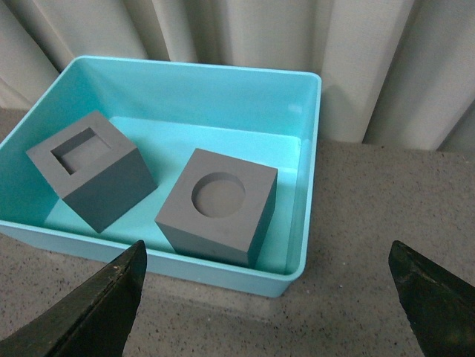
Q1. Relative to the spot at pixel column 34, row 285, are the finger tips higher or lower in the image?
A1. higher

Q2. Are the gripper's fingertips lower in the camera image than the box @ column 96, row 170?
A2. yes

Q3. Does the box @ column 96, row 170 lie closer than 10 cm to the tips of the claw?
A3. no

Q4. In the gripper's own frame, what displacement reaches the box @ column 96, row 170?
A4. 15.3 cm left, 7.1 cm down, 19.1 cm forward

